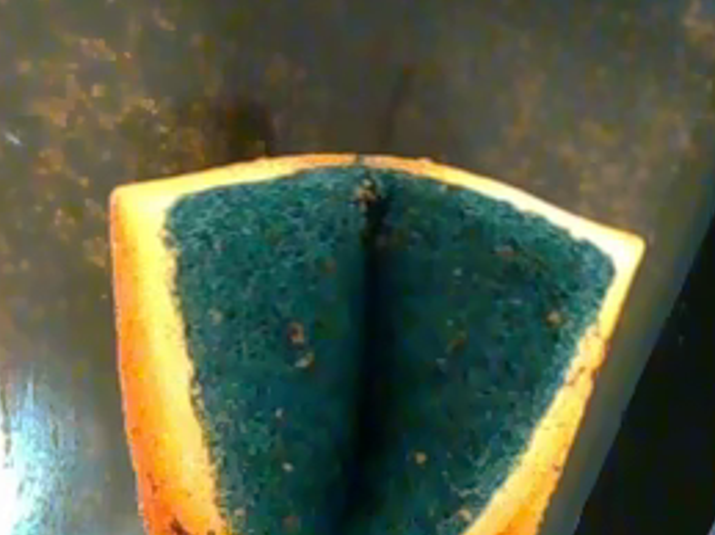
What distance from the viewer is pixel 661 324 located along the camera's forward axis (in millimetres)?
204

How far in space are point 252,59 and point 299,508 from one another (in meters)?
0.12

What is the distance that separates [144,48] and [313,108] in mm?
35

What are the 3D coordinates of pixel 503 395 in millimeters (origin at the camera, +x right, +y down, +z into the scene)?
(14, 12, 86)

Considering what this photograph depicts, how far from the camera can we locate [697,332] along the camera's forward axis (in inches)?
7.75

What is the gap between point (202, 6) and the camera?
0.584 feet

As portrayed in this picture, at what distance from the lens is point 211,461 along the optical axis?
84 millimetres

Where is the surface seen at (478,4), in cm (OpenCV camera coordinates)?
(2.5, -5.4, 18.8)

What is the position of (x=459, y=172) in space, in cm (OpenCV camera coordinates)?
(2.1, -2.0, 19.0)

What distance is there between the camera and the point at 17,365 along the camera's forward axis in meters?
0.18

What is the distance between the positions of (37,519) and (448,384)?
5.19 inches

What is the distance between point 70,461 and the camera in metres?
0.18

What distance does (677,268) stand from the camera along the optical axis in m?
0.20

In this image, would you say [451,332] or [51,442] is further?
[51,442]

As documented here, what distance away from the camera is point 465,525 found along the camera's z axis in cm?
8.5

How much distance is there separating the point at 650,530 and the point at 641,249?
2.40 inches

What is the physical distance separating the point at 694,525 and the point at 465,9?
0.11 meters

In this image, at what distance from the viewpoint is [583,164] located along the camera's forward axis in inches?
7.75

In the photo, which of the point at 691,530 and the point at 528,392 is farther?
the point at 691,530

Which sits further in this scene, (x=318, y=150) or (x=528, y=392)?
(x=318, y=150)

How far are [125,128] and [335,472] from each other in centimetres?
11.4
